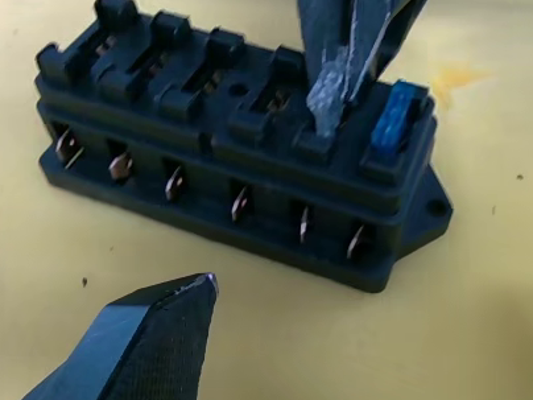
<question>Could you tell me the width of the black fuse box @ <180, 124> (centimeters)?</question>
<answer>4.9 cm wide.</answer>
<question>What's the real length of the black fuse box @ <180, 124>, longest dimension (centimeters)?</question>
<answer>10.6 cm.</answer>
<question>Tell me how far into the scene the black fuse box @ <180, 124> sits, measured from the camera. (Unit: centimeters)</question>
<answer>The depth is 11.7 cm.</answer>
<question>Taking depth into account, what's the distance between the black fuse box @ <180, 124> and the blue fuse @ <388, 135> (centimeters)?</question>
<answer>Roughly 4.7 cm in a straight line.</answer>
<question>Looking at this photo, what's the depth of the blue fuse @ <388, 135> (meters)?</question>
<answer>The blue fuse @ <388, 135> sits about 0.108 m away.</answer>
